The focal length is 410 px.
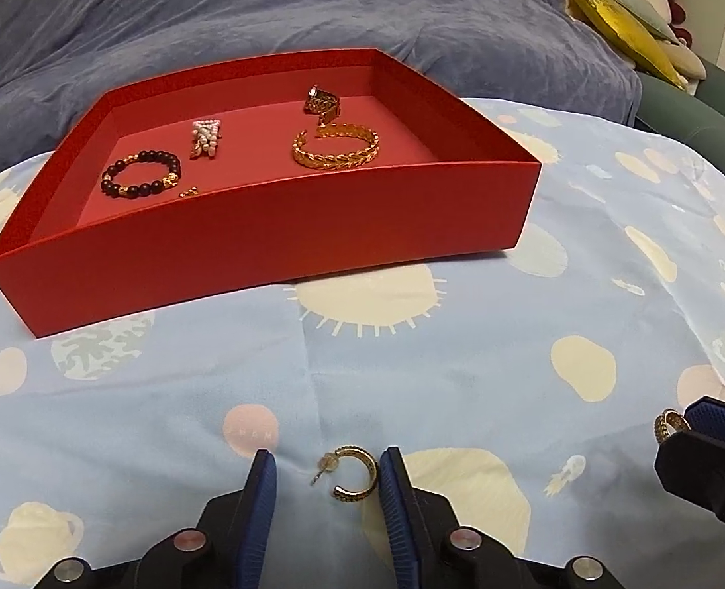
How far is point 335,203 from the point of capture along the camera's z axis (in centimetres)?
15.1

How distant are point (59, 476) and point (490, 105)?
17.70 inches

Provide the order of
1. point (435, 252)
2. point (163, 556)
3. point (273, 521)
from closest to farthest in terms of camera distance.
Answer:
point (163, 556)
point (273, 521)
point (435, 252)

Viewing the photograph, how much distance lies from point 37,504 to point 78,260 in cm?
9.2

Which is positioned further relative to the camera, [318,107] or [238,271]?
[318,107]

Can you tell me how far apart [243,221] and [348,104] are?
233mm

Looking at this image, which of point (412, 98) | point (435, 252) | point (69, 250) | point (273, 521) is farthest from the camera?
point (412, 98)

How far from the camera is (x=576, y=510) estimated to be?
110 millimetres

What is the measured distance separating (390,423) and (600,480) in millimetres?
81

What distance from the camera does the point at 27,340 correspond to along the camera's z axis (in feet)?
0.47

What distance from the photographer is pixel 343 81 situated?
1.093ft

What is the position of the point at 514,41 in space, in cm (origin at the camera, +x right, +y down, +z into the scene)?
(35.8, -60.5, 78.3)

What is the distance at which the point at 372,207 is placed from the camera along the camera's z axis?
157mm

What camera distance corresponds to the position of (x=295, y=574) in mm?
93

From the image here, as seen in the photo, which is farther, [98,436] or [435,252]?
[435,252]

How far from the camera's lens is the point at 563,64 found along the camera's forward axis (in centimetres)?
80.2

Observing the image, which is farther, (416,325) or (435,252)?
(435,252)

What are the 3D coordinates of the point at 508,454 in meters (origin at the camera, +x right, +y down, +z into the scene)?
(0.050, 0.052, 0.124)

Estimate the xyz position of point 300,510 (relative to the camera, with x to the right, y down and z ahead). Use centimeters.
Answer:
(-1.8, 6.2, 10.7)

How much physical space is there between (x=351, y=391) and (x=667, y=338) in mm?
166

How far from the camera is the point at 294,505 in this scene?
108 mm

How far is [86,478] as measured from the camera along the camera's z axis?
105 mm

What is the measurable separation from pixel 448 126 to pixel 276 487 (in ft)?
0.72
